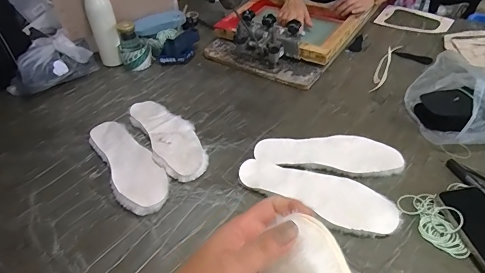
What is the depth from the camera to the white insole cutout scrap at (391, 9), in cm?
101.5
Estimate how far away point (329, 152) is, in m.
0.63
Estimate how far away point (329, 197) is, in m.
0.56
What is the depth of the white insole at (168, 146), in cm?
71.0
